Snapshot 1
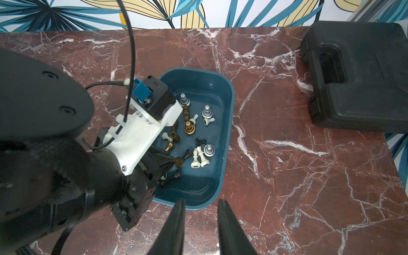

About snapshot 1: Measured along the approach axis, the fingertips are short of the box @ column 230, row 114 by 19 cm.
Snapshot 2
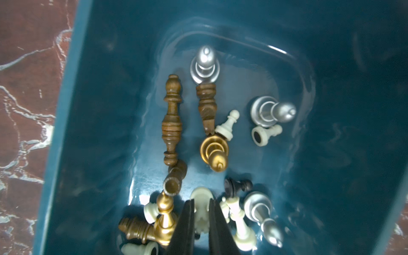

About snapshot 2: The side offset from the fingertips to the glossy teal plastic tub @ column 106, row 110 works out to 6 cm left.
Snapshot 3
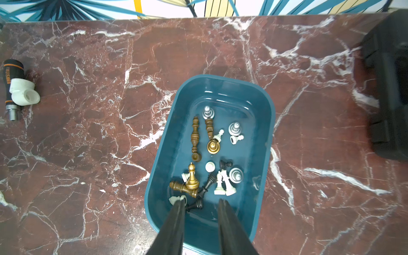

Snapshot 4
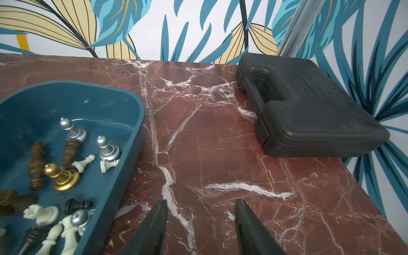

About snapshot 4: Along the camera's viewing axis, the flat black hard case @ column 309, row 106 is 23 cm out.
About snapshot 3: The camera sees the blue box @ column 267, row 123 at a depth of 23 cm.
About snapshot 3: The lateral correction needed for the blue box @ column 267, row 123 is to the right.
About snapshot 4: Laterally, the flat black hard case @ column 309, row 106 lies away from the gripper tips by 18 cm right.
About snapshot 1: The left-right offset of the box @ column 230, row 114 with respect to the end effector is 5 cm right.
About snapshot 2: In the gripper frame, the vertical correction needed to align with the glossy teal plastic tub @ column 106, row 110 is 6 cm up.
